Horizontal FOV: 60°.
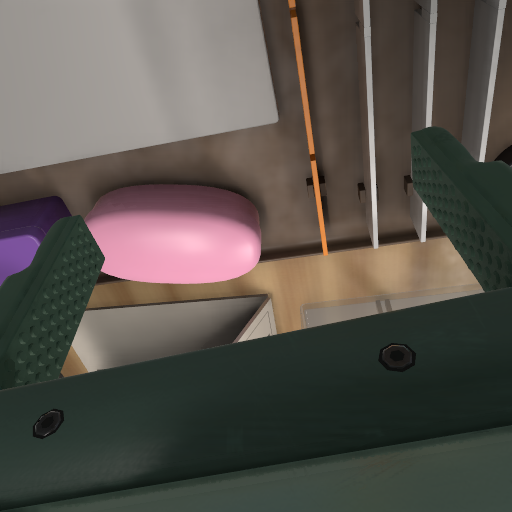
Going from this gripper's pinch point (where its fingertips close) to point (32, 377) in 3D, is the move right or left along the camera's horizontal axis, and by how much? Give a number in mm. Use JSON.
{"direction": "left", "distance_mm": 52}

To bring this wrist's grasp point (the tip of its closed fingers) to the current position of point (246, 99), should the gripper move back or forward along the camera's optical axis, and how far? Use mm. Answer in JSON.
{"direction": "forward", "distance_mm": 100}

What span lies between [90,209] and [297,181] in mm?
147

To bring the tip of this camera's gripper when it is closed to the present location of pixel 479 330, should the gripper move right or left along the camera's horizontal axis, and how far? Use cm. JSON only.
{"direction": "right", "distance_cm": 3.3}

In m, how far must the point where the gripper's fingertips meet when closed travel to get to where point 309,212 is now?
0.167

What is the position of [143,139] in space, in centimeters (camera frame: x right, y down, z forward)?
(-6.8, -7.0, 26.8)

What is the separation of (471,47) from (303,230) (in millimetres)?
149

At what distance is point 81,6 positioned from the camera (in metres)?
0.223

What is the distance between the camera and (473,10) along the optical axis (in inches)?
9.04

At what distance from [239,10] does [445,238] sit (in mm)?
213

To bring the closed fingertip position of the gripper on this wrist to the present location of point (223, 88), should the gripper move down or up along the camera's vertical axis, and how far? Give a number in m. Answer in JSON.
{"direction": "up", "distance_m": 0.074}

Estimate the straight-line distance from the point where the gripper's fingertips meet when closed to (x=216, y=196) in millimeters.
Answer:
138

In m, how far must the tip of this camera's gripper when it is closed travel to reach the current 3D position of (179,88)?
0.128

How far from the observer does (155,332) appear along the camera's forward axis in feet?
1.317

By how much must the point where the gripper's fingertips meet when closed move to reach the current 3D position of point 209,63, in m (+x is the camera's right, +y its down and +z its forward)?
(-0.021, -0.084, 0.088)

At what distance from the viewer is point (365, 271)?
0.352 metres

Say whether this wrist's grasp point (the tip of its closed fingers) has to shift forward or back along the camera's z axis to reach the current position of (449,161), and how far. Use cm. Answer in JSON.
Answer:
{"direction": "back", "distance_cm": 3.2}

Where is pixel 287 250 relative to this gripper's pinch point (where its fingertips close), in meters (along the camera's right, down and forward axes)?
(0.027, 0.015, 0.180)

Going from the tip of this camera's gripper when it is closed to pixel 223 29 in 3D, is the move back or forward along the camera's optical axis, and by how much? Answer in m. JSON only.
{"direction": "forward", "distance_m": 0.077}

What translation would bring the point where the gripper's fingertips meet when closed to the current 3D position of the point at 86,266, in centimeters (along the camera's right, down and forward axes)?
(-5.3, 2.3, -0.3)
